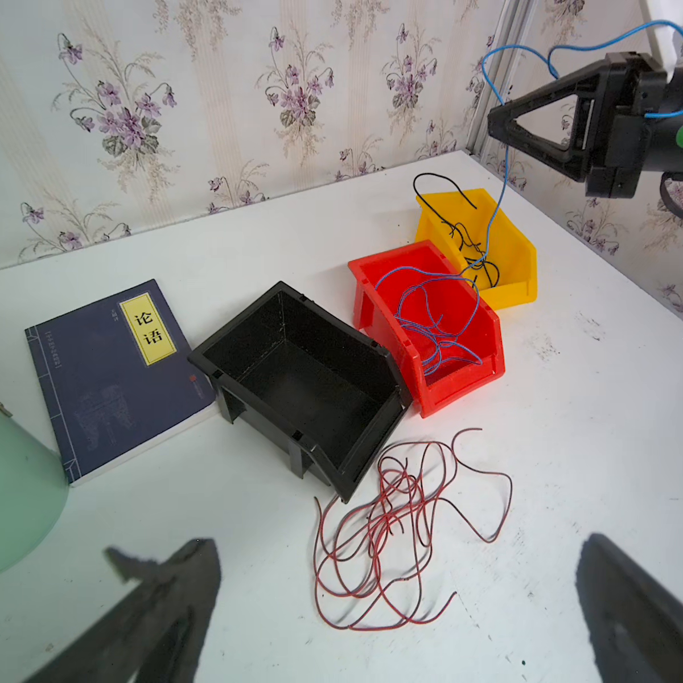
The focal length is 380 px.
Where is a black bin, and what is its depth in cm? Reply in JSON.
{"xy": [309, 380], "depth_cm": 42.7}
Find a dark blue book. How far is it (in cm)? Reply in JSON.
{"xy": [123, 387], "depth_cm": 38.0}
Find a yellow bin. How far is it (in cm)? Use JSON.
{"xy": [433, 231], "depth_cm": 52.8}
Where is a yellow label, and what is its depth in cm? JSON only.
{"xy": [149, 333], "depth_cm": 41.9}
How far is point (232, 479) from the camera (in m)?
0.357
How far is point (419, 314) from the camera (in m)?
0.517
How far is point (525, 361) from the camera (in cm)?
50.6
